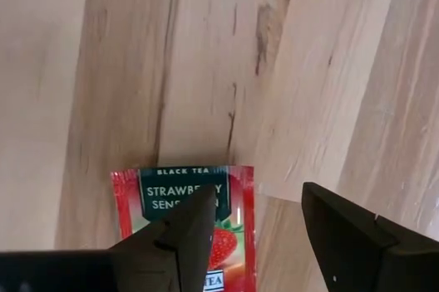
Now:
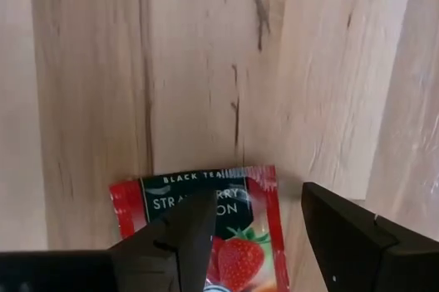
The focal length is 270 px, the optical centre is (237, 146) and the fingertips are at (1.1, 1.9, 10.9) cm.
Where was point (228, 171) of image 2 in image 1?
[215, 168]
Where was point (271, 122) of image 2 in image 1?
[259, 133]
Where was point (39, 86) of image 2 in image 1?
[77, 80]
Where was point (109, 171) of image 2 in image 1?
[120, 156]
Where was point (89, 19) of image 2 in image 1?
[126, 32]
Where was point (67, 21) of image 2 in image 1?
[109, 31]
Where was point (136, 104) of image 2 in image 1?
[152, 104]
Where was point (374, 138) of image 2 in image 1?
[342, 158]
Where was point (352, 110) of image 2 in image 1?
[325, 133]
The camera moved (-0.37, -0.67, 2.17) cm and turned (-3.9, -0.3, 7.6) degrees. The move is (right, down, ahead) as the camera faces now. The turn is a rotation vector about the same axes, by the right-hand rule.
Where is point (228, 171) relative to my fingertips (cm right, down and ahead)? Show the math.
In image 1: (215, 168)
Lens distortion: small
Corrected for the turn = (215, 168) rotated by (3.9, 0.3, -7.6) degrees = (218, 152)
Disparity in y = 152 − 171 = -19 px
Pixels from centre = 152 − 146 = 6 px
Depth = (focal length × move down − pixels from centre × move ahead) / disparity = (270 × (-0.67) − 6 × 2.17) / (-19) = (-180.9 − 13.02) / (-19) = -193.92 / (-19) = 10.2 cm
Right of the camera = (x − centre x) × depth / focal length = (228 − 237) × 10.2 / 270 = -0.3 cm
Down from the camera = (y − centre y) × depth / focal length = (171 − 146) × 10.2 / 270 = 0.9 cm
From the fingertips = (right, down, depth) − fingertips = (-0.3, 0.9, 10.2) − (1.1, 1.9, 10.9) = (-1.4, -1.0, -0.7) cm
Would closing now pinch that exact spot? maybe
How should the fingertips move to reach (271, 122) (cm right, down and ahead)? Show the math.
In image 1: (259, 133)
Lens distortion: small
Corrected for the turn = (259, 133) rotated by (3.9, 0.3, -7.6) degrees = (257, 112)
Disparity in x = 257 − 271 = -14 px
Pixels from centre = 257 − 237 = 20 px
Depth = (focal length × move right − pixels from centre × move ahead) / disparity = (270 × (-0.37) − 20 × 2.17) / (-14) = (-99.9 − 43.4) / (-14) = -143.3 / (-14) = 10.2 cm
Right of the camera = (x − centre x) × depth / focal length = (271 − 237) × 10.2 / 270 = 1.3 cm
Down from the camera = (y − centre y) × depth / focal length = (122 − 146) × 10.2 / 270 = -0.9 cm
From the fingertips = (right, down, depth) − fingertips = (1.3, -0.9, 10.2) − (1.1, 1.9, 10.9) = (0.2, -2.8, -0.7) cm
Would closing now pinch that exact spot? no
